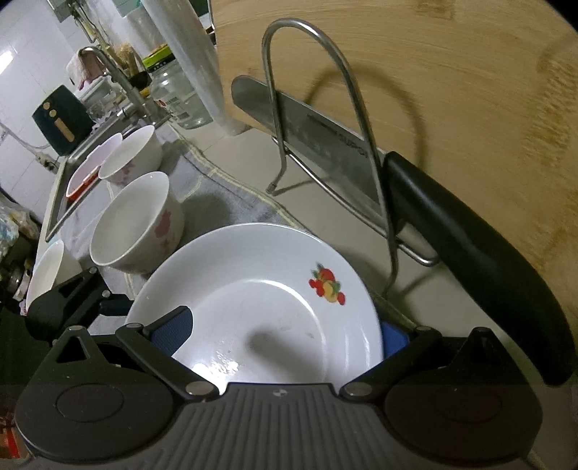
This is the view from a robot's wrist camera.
If you stretched a string from the spot at pixel (115, 68) straight to the spot at pixel (366, 131), how long would it be (inches)? Number only.

29.0

If you stretched a string from the spot at pixel (422, 153) straight to the spot at pixel (326, 199), how long would it be (inches)? Number only.

4.7

If you stretched a string from the spot at pixel (419, 115) straight to the spot at pixel (281, 47), how long would it be (inches)? Number only.

4.0

For this image, determine the depth of the spot at pixel (281, 47). Give it in inches. Number only.

5.4

Depth of the spot at pixel (115, 68) from the viewer (inches)? Number only.

19.1

depth from camera for the spot at pixel (304, 314)
Give it in inches. Number only.

6.4

How far away does the spot at pixel (326, 199) sit from the point where this was shot (inches)? Number only.

8.6

